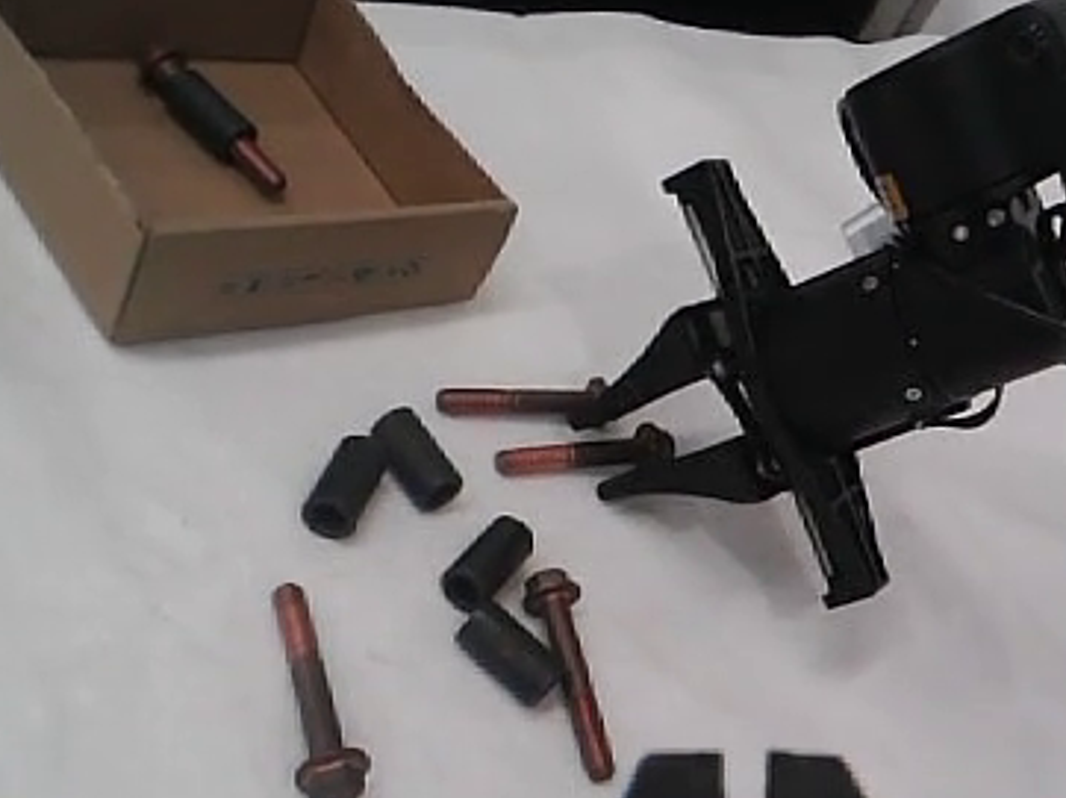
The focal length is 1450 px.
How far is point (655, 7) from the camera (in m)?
0.846
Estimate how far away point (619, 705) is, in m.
0.479
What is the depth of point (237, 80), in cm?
58.8
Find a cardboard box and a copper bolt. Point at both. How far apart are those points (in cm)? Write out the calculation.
Cardboard box: at (166, 242), depth ~ 44.7 cm
Copper bolt: at (552, 596), depth ~ 48.0 cm
Difference in the image plane ~ 15.9 cm
Depth difference = 48.0 - 44.7 = 3.3 cm
Total distance = sqrt(difference in the image plane**2 + depth difference**2) = sqrt(15.9**2 + 3.3**2) = 16.2 cm
